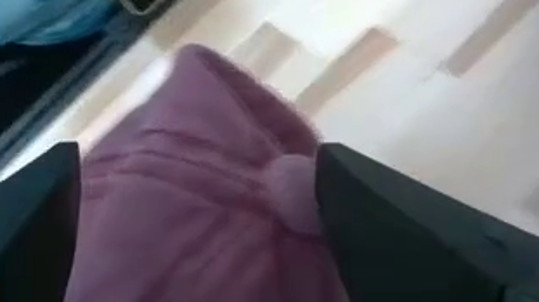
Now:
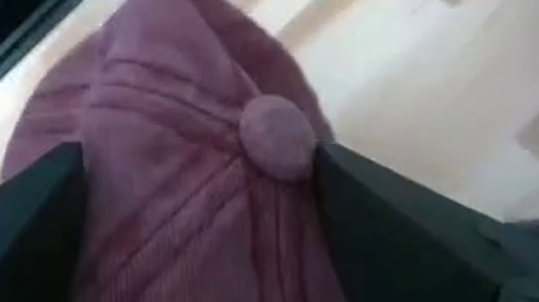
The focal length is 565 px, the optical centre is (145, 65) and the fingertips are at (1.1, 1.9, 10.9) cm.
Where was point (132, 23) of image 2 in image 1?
[164, 98]
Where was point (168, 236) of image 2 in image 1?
[196, 294]
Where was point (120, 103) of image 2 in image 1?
[153, 171]
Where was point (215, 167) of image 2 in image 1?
[241, 227]
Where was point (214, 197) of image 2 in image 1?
[238, 254]
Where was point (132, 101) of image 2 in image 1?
[164, 169]
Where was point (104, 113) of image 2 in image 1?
[137, 179]
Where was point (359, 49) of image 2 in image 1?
[370, 116]
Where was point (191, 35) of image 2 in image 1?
[218, 107]
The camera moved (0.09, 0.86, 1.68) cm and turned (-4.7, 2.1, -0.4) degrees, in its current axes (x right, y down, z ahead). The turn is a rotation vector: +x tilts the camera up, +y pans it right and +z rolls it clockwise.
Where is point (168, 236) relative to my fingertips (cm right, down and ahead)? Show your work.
Same point in image 1: (196, 294)
Lens distortion: small
With the camera's turn undone = (196, 294) rotated by (4.7, -2.1, 0.4) degrees = (173, 241)
Parallax in x = 173 - 168 = 5 px, too small to triangulate
Depth ≈ 9.3 cm
Right of the camera = (x - centre x) · depth / focal length = (168 - 145) · 9.3 / 565 = 0.4 cm
Down from the camera = (y - centre y) · depth / focal length = (236 - 65) · 9.3 / 565 = 2.8 cm
Offset = (right, down, depth) - fingertips = (0.4, 2.8, 9.3) - (1.1, 1.9, 10.9) = (-0.7, 0.9, -1.6) cm
Would the fingertips close on that exact spot? yes
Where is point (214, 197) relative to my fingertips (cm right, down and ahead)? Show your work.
Same point in image 1: (238, 254)
Lens distortion: small
With the camera's turn undone = (238, 254) rotated by (4.7, -2.1, 0.4) degrees = (214, 203)
Parallax in y = 203 - 197 = 6 px, too small to triangulate
Depth ≈ 9.7 cm
Right of the camera = (x - centre x) · depth / focal length = (214 - 145) · 9.7 / 565 = 1.2 cm
Down from the camera = (y - centre y) · depth / focal length = (197 - 65) · 9.7 / 565 = 2.3 cm
Offset = (right, down, depth) - fingertips = (1.2, 2.3, 9.7) - (1.1, 1.9, 10.9) = (0.1, 0.4, -1.2) cm
Would the fingertips close on that exact spot? yes
